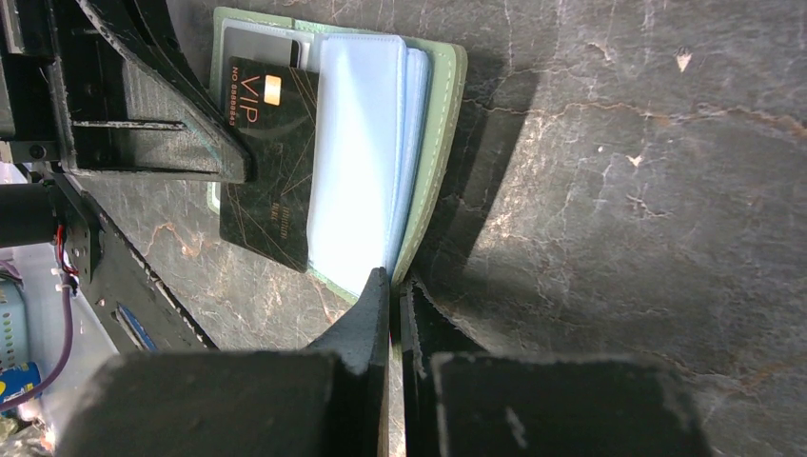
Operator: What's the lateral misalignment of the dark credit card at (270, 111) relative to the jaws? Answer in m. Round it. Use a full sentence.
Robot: The lateral move that lines the hand up with the dark credit card at (270, 111) is 0.05 m to the left.
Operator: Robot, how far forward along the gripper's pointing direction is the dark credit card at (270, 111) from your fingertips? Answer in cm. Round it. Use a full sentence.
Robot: Only counting the approach direction, the dark credit card at (270, 111) is forward of the fingertip plane by 7 cm.
